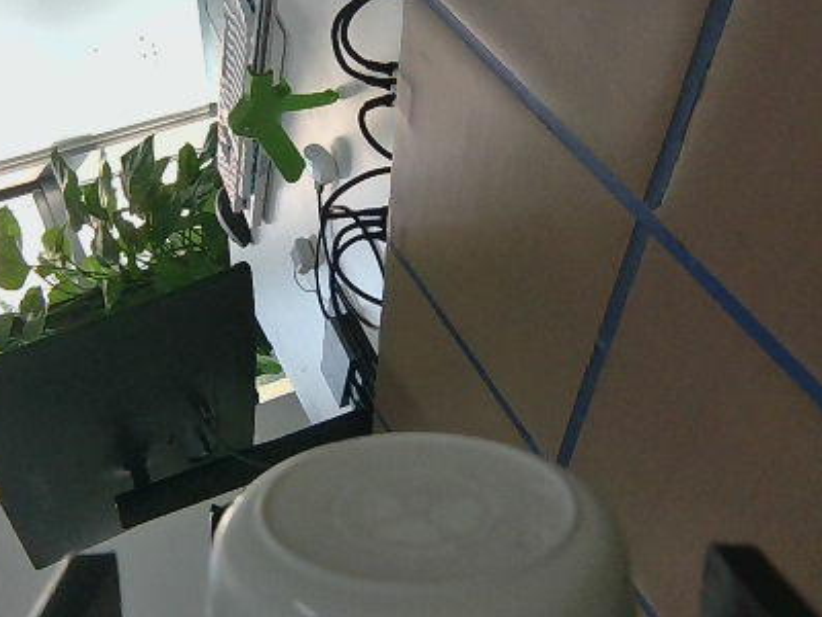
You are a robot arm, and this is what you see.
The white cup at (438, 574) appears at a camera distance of 12.1cm.
